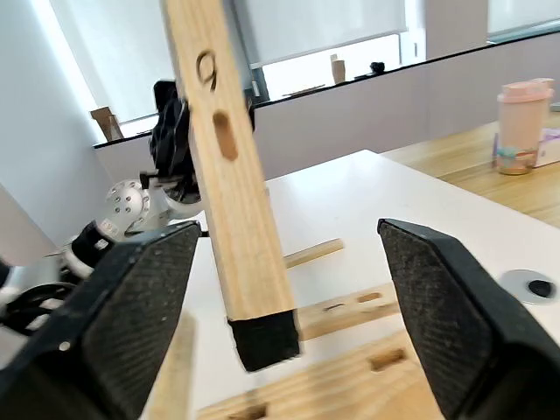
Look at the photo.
How far is the spot at (50, 274) from where the picture was taken? (Unit: mm) Tell me briefly.
Answer: About 310 mm.
camera to the spot at (443, 243) distance pls
(Unit: mm) Tell me briefly.
Answer: I'd estimate 67 mm.
Tell me how far it is between the spot at (443, 243) and the spot at (449, 275). (Unit: mm) Tell me briefly.
Answer: Around 10 mm, point to point.
The spot at (50, 274) from the spot at (159, 303), distance? (Unit: mm) Tell me briefly.
Answer: 339 mm
In this picture, how far from the camera is the spot at (159, 303)? (Unit: mm) Tell me briefly.
Answer: Approximately 72 mm.
